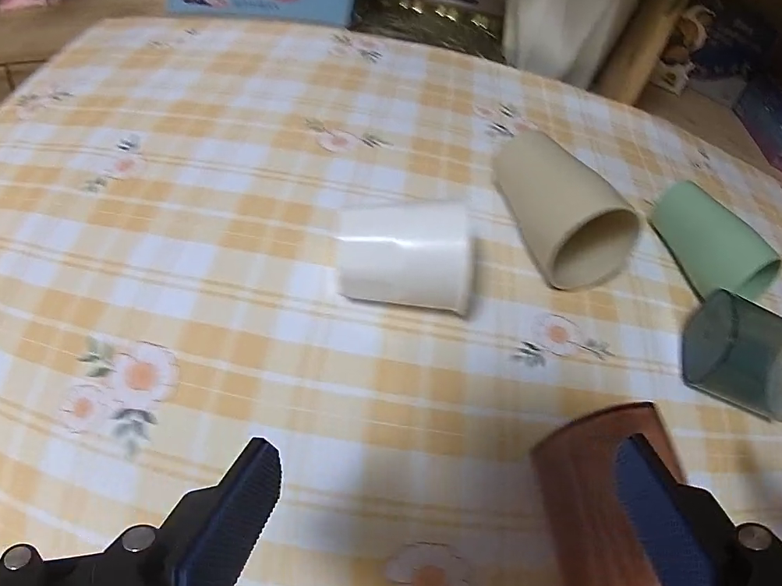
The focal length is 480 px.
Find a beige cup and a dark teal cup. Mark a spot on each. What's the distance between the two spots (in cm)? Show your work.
Beige cup: pixel (566, 213), depth ≈ 27.2 cm
Dark teal cup: pixel (749, 357), depth ≈ 25.0 cm
Offset across the image ≈ 14.4 cm
Depth offset = 27.2 − 25.0 = 2.2 cm
Distance = √(offset across the image² + depth offset²) = √(14.4² + 2.2²) = 14.6 cm
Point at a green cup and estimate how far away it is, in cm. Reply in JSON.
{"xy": [714, 240], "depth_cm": 31.8}
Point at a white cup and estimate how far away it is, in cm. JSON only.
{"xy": [406, 255], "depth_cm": 23.5}
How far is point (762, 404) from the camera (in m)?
0.266
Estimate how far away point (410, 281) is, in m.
0.241
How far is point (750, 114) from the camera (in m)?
0.718
